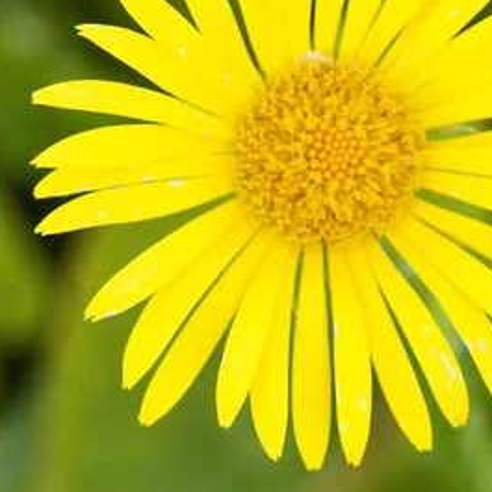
Prompt: The yellow disc florets at (327,153) less wide than 3 centimetres?
Response: Yes

Prompt: To grasp the yellow petal at (312,362), what opening width is needed?
Response: 0.3 centimetres

Prompt: How far apart are the yellow petal at (312,362) and the yellow flower at (340,160) in real space, point to point?
Response: 1.8 centimetres

Prompt: Let me know the depth of the yellow disc florets at (327,153).
Response: 15.8 centimetres

Prompt: The yellow petal at (312,362) — how long is it?
Response: 1.7 centimetres

